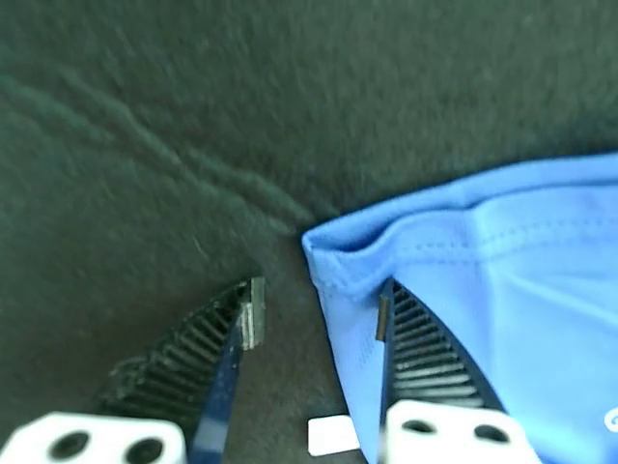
**Question:** Let me know the depth of the spot at 450,397. Use mm. No need to be exact.
**Answer:** It's about 84 millimeters away.

